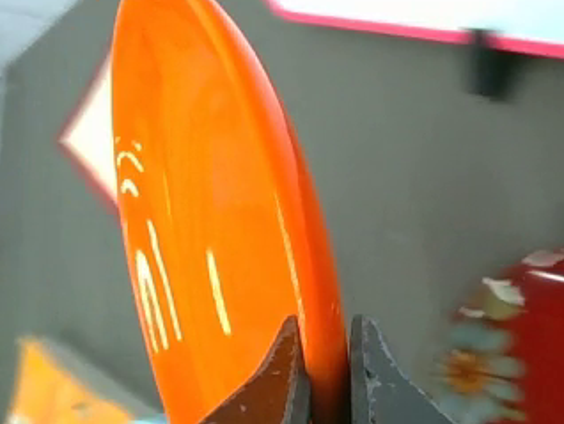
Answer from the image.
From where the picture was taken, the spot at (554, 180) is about 30.5cm away.
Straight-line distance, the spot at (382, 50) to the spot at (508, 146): 10.8cm.
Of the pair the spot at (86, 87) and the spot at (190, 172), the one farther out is the spot at (86, 87).
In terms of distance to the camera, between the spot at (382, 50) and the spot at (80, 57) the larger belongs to the spot at (80, 57).
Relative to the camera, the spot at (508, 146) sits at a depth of 32.6cm.
